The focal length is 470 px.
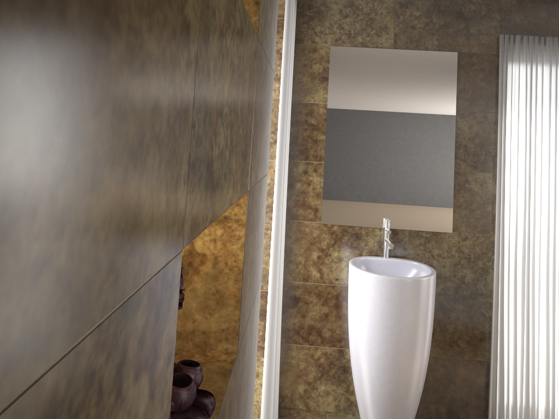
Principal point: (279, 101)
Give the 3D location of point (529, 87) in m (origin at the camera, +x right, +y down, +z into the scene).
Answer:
(1.48, -0.08, 2.79)

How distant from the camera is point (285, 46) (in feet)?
6.05

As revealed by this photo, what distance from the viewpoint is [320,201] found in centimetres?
283

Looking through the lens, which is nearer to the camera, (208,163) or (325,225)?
(208,163)

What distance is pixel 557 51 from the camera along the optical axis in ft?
9.19

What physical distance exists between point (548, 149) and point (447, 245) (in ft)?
2.67

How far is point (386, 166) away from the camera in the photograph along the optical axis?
2818 millimetres

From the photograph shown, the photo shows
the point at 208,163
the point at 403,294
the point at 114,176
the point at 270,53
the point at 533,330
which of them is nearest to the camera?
the point at 114,176

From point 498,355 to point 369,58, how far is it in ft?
6.10

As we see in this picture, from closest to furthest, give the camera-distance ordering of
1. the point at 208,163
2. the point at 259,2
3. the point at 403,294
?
the point at 208,163, the point at 259,2, the point at 403,294

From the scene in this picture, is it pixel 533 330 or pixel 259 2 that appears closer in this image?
pixel 259 2

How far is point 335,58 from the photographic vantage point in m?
2.89

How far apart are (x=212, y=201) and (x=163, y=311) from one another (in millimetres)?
217

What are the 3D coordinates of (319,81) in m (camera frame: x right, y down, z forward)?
(0.25, -0.12, 2.89)

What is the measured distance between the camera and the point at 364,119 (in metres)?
2.85

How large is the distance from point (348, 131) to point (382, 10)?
2.55ft

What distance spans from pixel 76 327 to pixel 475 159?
285cm

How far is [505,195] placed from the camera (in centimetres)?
276

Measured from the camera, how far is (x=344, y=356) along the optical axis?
275cm

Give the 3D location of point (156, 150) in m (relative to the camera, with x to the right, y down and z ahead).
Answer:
(-0.10, 0.04, 0.39)

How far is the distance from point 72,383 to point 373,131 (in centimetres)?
267

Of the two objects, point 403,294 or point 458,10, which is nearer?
point 403,294

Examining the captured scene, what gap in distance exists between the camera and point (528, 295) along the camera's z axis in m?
2.68
